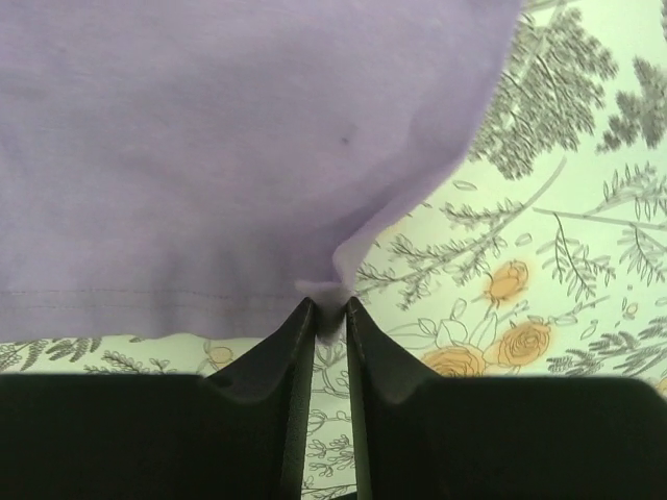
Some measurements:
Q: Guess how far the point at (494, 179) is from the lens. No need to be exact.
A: Roughly 0.16 meters.
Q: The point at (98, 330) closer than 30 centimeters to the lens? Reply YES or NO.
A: YES.
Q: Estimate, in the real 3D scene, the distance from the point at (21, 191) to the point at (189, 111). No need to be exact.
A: Roughly 0.06 meters.
